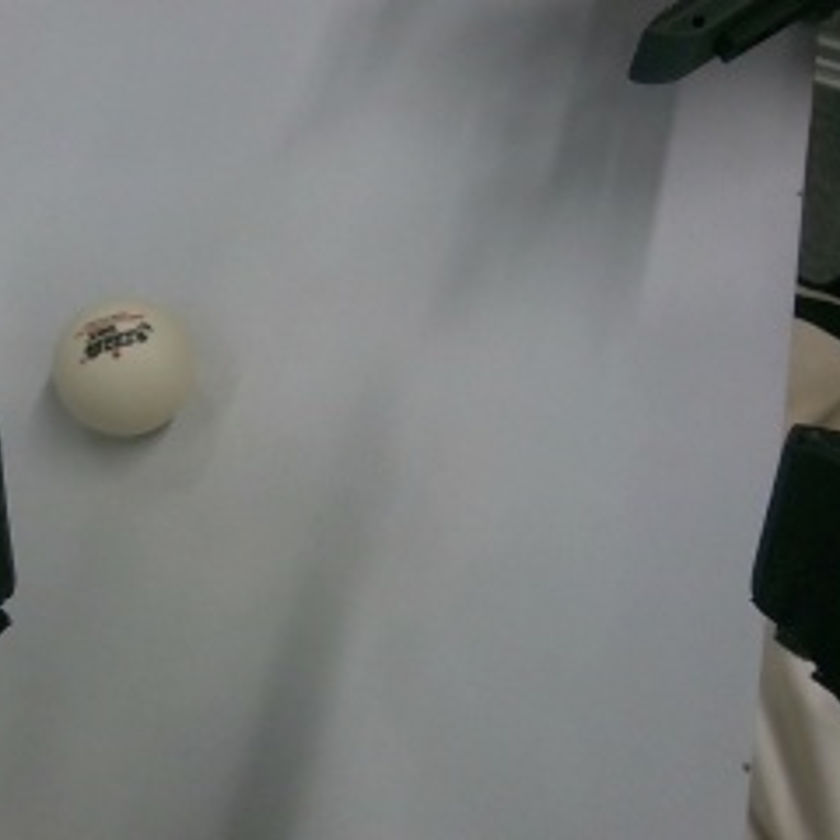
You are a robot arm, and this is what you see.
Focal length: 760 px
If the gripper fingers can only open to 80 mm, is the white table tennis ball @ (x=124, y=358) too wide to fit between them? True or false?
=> False
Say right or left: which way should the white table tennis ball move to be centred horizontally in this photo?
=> Right
